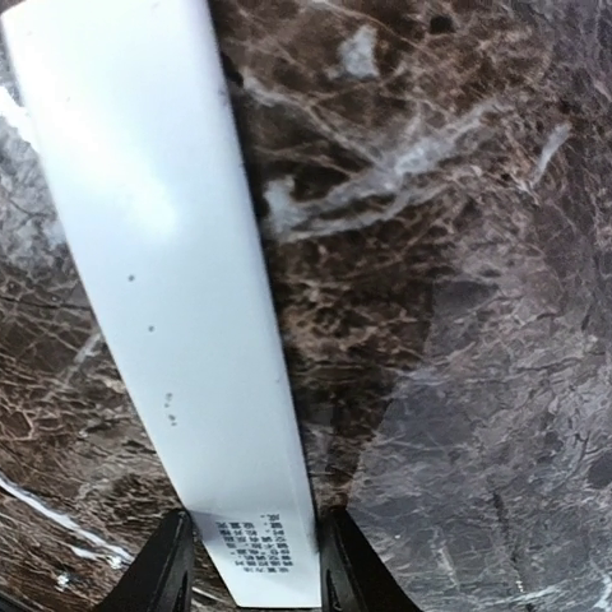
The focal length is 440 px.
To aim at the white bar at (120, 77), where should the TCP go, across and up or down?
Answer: Slide 1.8 centimeters to the left and 9.3 centimeters up.
